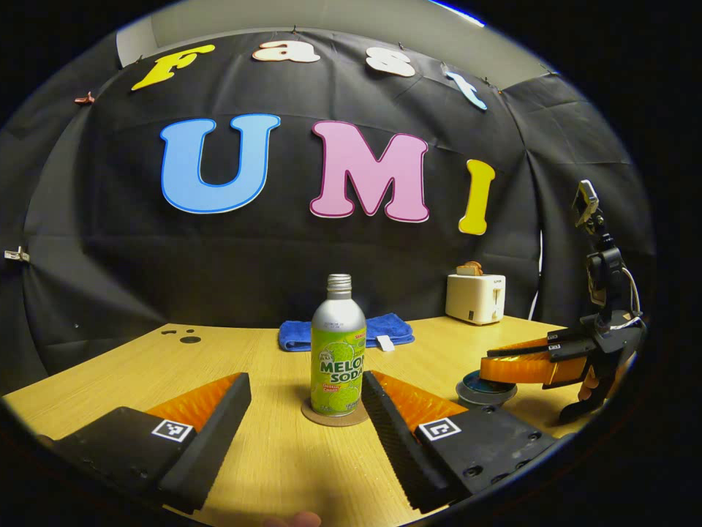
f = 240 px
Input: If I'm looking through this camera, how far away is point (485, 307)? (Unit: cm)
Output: 61 centimeters
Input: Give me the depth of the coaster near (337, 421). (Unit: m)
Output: 0.22 meters
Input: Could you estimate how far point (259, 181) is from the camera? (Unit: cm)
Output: 50 centimeters
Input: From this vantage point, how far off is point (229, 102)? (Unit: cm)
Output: 44 centimeters
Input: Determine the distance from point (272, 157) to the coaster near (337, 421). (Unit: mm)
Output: 622 millimeters
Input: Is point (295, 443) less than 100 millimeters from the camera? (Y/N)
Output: N
